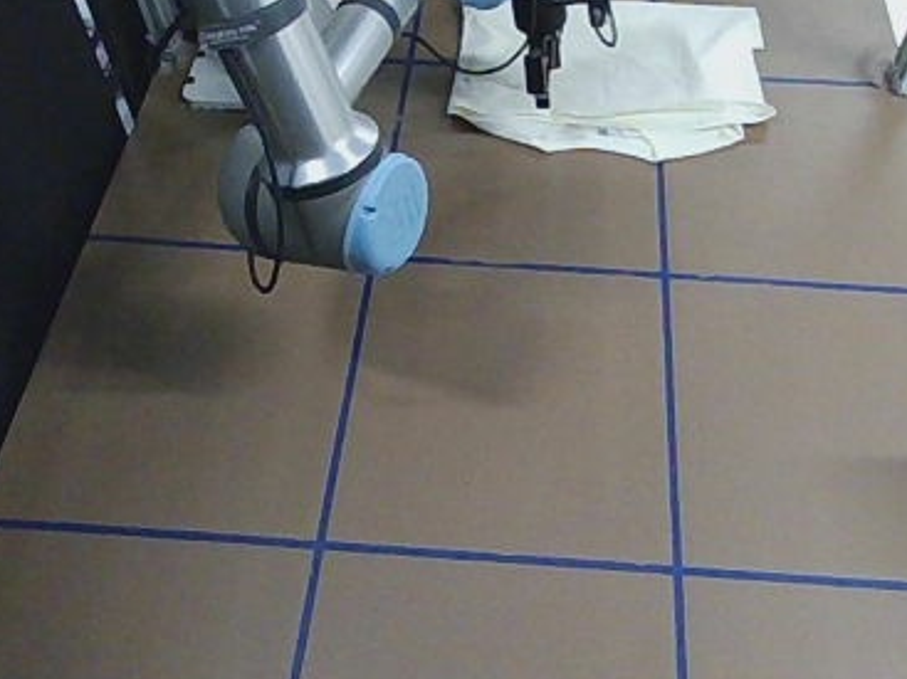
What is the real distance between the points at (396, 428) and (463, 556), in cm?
17.9
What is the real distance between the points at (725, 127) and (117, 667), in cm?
106.9
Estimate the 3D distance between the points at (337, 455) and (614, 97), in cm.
70.9
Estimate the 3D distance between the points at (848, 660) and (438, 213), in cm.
75.1
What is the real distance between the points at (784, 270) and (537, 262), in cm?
33.6
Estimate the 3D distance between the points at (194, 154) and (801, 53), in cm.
97.9
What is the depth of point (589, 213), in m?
1.296
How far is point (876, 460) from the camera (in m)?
1.080
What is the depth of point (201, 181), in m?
1.329
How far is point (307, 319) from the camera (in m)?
1.190
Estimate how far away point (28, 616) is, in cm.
97.6
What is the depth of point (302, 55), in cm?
75.0
